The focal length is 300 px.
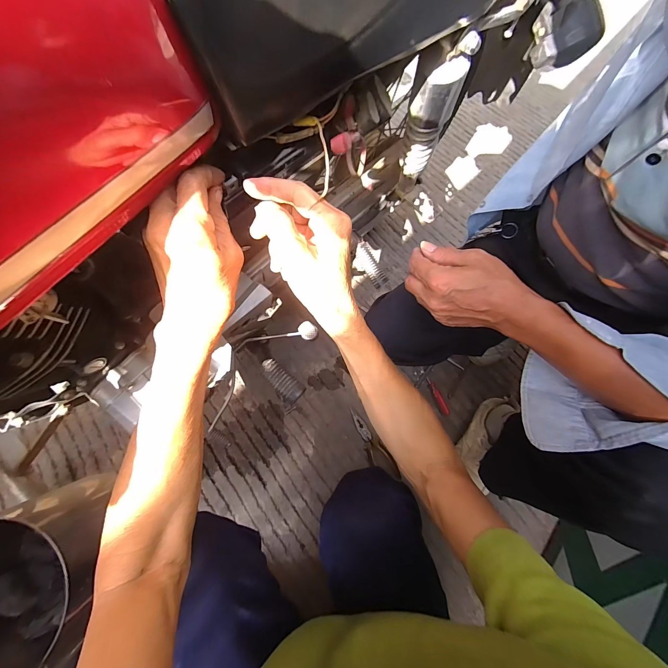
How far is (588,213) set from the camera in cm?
37.7

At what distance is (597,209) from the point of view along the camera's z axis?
0.365 metres

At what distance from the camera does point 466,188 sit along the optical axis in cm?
103.2

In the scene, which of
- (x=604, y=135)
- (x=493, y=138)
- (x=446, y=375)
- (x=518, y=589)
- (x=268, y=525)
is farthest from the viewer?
(x=493, y=138)

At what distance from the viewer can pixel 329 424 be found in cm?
74.1

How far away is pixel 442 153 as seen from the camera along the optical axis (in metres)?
1.090

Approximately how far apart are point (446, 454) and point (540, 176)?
42.1cm

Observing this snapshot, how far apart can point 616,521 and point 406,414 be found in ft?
0.799

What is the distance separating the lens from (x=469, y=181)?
104.3 centimetres

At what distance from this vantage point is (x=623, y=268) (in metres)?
0.380

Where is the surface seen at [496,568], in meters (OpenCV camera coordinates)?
(0.119, 0.173, 0.220)

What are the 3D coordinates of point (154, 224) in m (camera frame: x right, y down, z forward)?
(-0.126, -0.077, 0.211)

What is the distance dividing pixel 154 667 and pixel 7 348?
0.274 meters

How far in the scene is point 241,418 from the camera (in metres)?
0.726

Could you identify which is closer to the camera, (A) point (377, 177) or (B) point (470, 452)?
(A) point (377, 177)

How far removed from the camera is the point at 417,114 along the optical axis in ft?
1.349

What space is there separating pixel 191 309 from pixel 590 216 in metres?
0.475

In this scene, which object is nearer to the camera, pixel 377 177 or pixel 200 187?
pixel 200 187

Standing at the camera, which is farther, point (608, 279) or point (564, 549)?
point (564, 549)

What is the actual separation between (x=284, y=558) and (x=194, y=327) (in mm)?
595

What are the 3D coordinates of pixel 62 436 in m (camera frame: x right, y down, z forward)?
(-0.625, 0.236, 0.689)

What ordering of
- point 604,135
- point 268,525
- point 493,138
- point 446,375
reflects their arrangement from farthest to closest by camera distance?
point 493,138, point 446,375, point 268,525, point 604,135

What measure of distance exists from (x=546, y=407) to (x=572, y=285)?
0.234 meters
